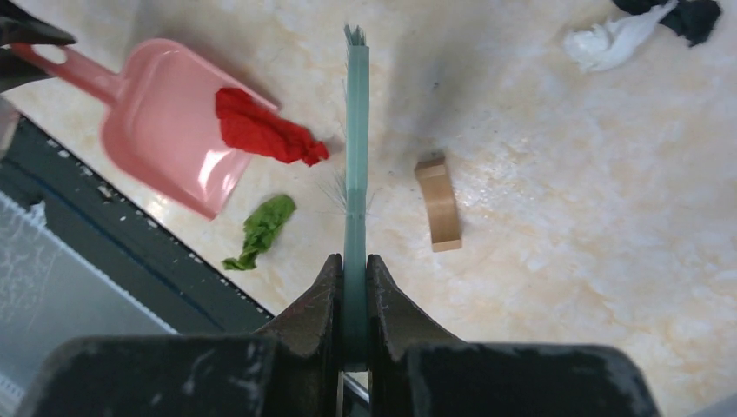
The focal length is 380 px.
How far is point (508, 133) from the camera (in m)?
0.301
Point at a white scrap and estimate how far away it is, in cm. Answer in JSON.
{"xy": [609, 43], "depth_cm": 24.6}
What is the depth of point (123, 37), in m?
0.354
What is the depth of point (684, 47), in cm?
25.4
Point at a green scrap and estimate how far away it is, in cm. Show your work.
Pixel: (261, 229)
Edge pixels: (244, 224), (272, 242)
Apparent span = √((272 − 244)² + (242 − 224)²) = 33 px
True span ≈ 3.4 cm
Distance = focal length × true span ÷ apparent span = 380 × 3.4 ÷ 33 = 39.2 cm
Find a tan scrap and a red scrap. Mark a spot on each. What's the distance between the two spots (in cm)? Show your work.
Tan scrap: pixel (439, 204), depth ≈ 32.6 cm
Red scrap: pixel (265, 129), depth ≈ 33.6 cm
Difference in the image plane ≈ 16.8 cm
Depth difference = 33.6 − 32.6 = 1.0 cm
Distance = √(difference in the image plane² + depth difference²) = √(16.8² + 1.0²) = 16.8 cm
